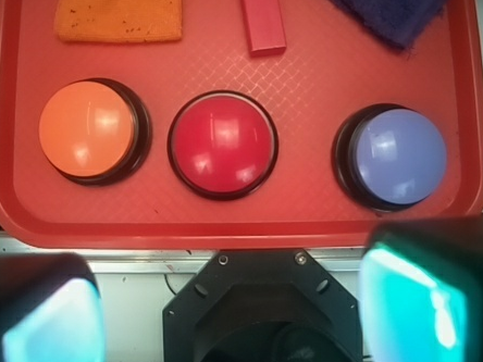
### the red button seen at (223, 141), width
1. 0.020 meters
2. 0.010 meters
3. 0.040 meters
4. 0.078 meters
4

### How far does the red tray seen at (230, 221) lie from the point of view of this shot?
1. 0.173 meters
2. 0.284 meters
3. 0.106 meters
2

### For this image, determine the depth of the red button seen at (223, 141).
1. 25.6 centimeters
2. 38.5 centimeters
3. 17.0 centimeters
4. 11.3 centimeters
1

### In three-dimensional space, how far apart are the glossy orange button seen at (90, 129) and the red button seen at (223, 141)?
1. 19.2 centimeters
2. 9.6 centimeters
2

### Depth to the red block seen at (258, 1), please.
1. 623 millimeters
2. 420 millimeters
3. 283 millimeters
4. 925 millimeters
3

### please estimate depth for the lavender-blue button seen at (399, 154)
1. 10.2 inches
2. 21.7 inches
1

